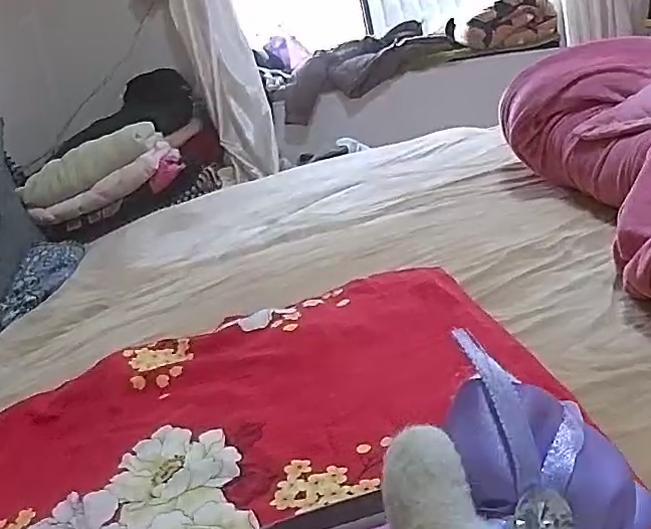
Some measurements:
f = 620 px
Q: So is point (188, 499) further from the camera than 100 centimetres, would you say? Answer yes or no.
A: No
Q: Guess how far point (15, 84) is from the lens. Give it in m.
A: About 2.465 metres
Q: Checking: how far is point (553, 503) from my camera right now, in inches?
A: About 4.3 inches
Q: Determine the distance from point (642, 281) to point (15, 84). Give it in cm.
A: About 271.6 centimetres
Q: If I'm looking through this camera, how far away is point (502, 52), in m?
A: About 2.903 metres
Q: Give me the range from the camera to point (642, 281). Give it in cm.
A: About 56.5 centimetres
